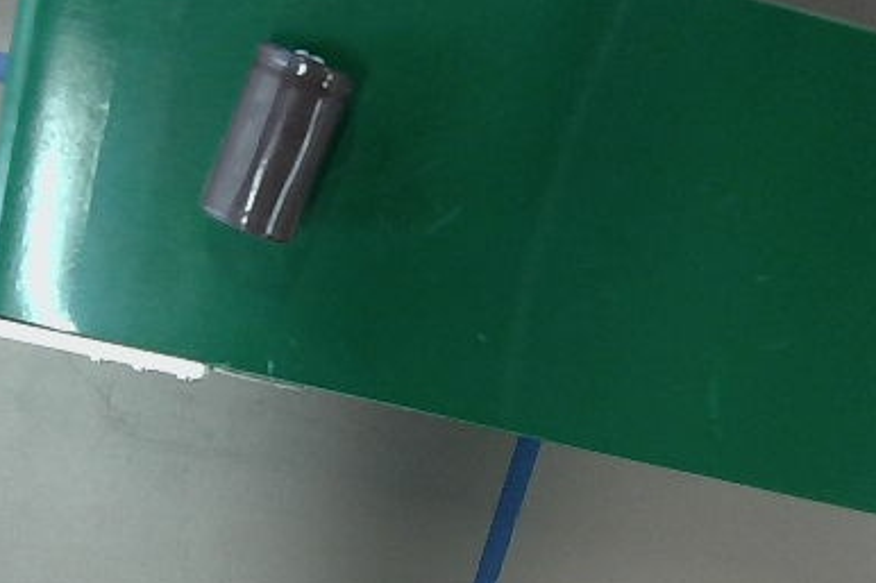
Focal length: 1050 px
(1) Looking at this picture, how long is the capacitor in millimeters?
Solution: 54 millimetres
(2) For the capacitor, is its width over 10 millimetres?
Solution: yes
